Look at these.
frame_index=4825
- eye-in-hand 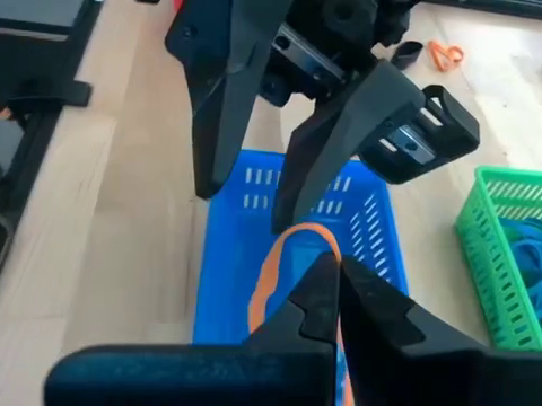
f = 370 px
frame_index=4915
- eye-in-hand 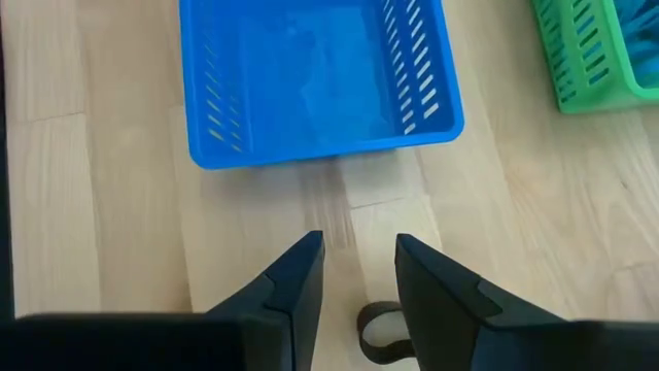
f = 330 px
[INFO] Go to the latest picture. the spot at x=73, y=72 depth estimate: 197 mm
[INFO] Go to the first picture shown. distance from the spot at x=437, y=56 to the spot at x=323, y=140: 400 mm
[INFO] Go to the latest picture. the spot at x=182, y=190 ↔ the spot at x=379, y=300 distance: 125 mm
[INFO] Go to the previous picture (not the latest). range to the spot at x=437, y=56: 446 mm
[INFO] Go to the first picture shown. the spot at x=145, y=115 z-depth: 330 mm
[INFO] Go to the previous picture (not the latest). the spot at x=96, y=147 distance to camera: 303 mm
